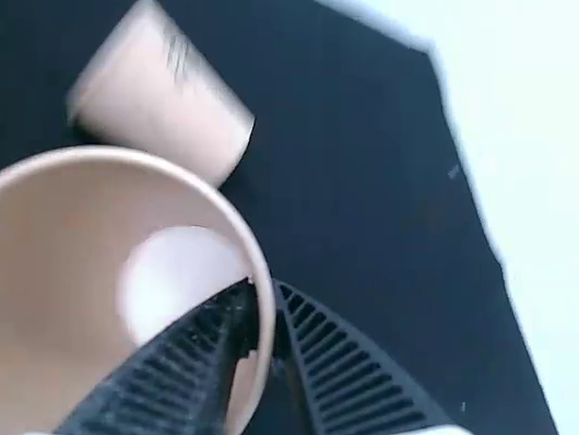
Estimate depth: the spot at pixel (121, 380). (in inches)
3.7 in, roughly.

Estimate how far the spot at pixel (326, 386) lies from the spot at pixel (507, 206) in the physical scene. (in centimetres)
That's roughly 46.0 cm.

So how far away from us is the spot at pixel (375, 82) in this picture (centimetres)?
I'd estimate 50.6 cm.

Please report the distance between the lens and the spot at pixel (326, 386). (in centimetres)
9.6 cm from the camera.

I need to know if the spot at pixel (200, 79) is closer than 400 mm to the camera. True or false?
true

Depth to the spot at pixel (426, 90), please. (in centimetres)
Roughly 55.7 cm.

